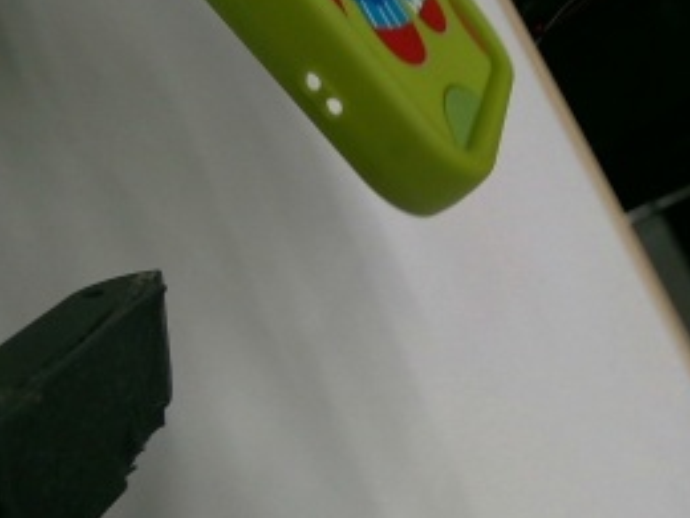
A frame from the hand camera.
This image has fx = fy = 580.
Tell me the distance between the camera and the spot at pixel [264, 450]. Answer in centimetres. The depth of the spot at pixel [264, 450] is 15.3 centimeters.
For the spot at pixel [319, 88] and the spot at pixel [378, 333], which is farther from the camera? Given the spot at pixel [319, 88] and the spot at pixel [378, 333], the farther one from the lens is the spot at pixel [378, 333].
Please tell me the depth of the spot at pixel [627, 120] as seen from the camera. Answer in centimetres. The distance between the lens and the spot at pixel [627, 120] is 139.9 centimeters.
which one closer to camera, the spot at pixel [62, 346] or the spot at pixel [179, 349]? Out of the spot at pixel [62, 346] and the spot at pixel [179, 349], closest to the camera is the spot at pixel [62, 346].
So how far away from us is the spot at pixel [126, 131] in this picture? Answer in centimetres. Looking through the camera, the spot at pixel [126, 131] is about 16.5 centimeters away.
